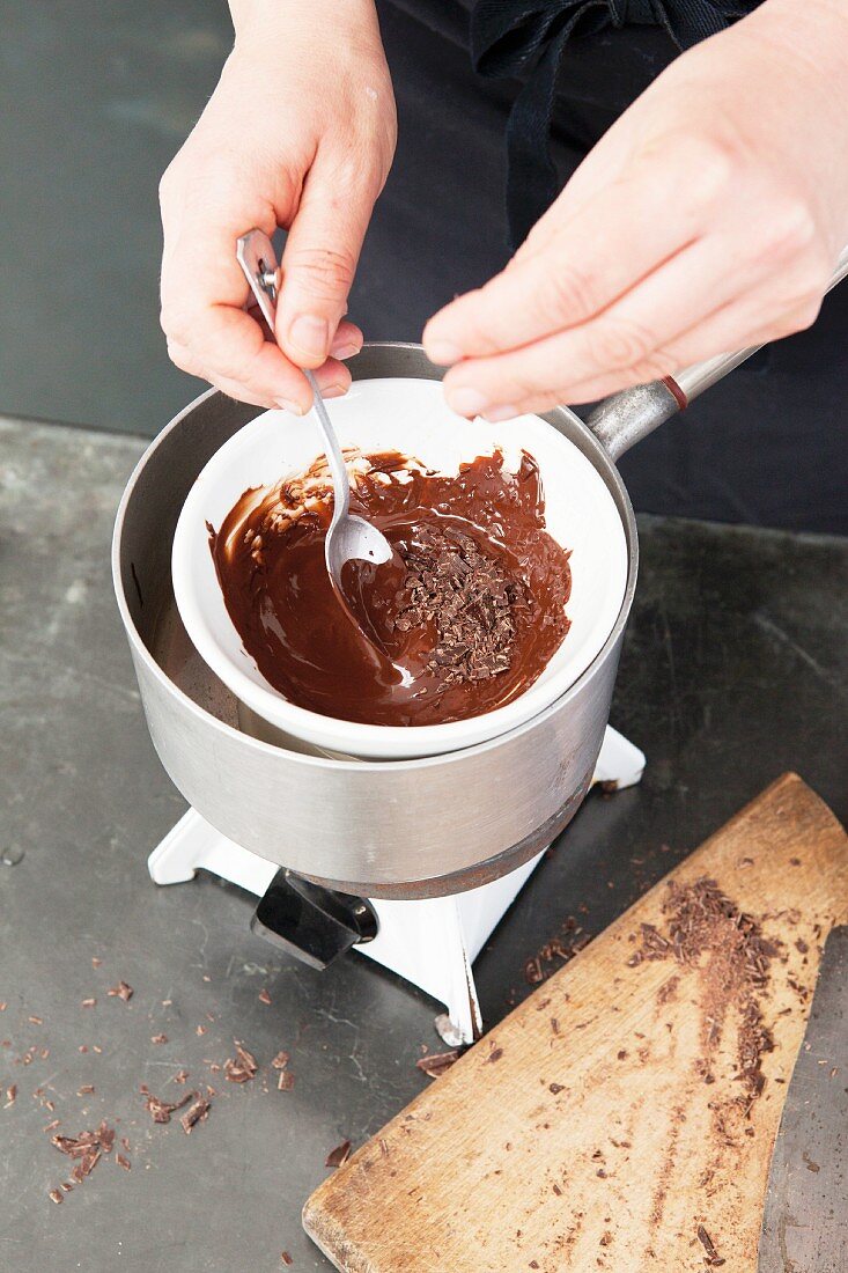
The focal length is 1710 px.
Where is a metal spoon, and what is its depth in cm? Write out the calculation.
Position in the image: (343, 521)
Edges: (251, 230), (346, 609)
Size in the image = √((346 − 251)² + (609 − 230)²) = 391 px
Physical size ≈ 12.1 cm
Depth = focal length × physical size / size in the image = 1710 × 12.1 / 391 = 52.9 cm
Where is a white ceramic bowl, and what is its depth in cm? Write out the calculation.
Position in the image: (440, 450)
Edges: (172, 558), (622, 543)
Size in the image = √((622 − 172)² + (558 − 543)²) = 450 px
Physical size ≈ 13.9 cm
Depth = focal length × physical size / size in the image = 1710 × 13.9 / 450 = 52.8 cm
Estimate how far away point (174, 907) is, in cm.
65.0
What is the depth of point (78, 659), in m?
0.723
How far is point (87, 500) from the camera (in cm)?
79.0
